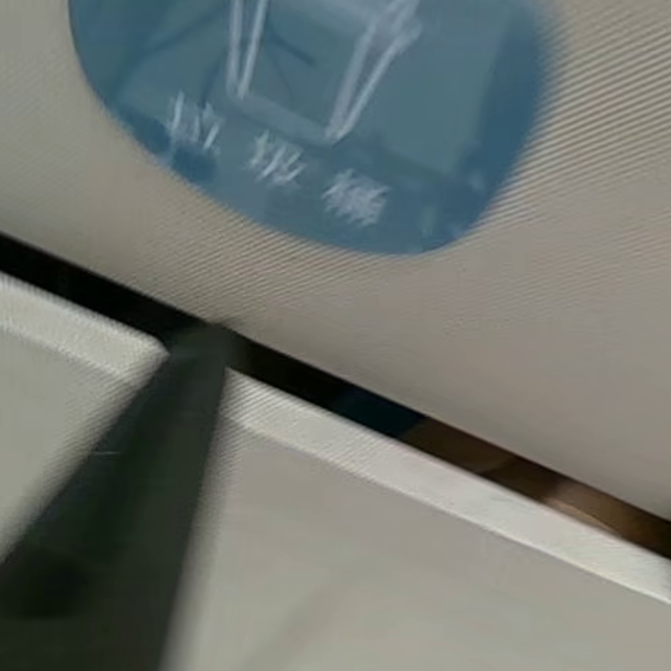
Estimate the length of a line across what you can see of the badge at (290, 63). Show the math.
Real span: about 9.4 cm
Edge pixels: (81, 63), (546, 63)
Span in pixels = 546 - 81 = 465 px
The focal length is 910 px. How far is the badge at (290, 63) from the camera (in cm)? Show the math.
Depth = focal length * real span / span in pixels = 910 * 9.4 / 465 = 18.4 cm
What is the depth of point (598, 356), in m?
0.227
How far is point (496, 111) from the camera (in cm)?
17.8
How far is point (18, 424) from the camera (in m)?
0.259
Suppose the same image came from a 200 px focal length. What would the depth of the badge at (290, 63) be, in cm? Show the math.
Depth = focal length * real span / span in pixels = 200 * 9.4 / 465 = 4.0 cm
